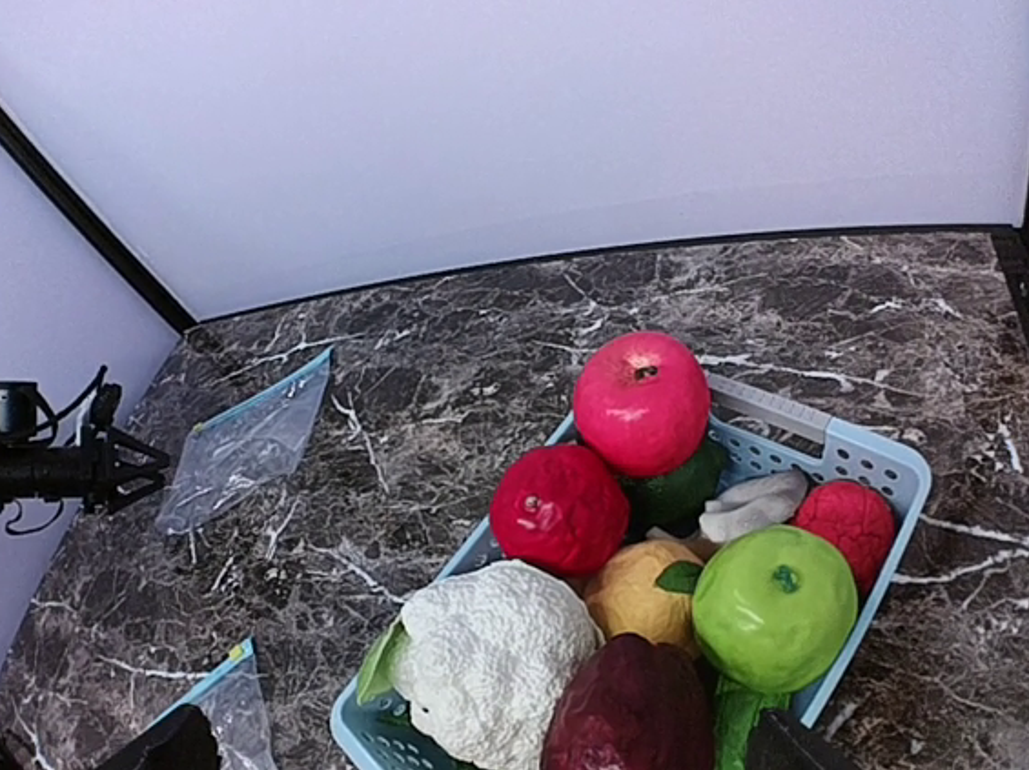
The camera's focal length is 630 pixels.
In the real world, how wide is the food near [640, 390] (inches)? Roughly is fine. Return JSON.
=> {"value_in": 3}
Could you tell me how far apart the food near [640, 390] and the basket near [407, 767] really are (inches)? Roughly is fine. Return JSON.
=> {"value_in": 10}
